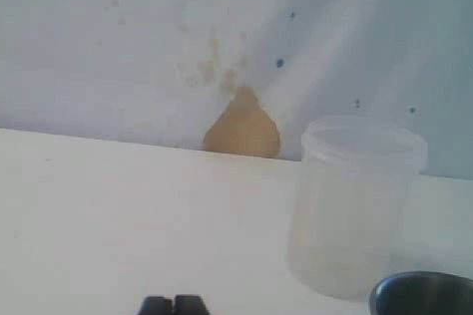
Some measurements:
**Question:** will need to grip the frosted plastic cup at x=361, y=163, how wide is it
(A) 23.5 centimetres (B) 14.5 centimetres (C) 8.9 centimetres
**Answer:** C

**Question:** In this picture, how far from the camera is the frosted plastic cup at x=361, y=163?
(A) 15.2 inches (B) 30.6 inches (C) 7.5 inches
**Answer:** A

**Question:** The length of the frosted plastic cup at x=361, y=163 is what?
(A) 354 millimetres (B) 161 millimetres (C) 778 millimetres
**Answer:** B

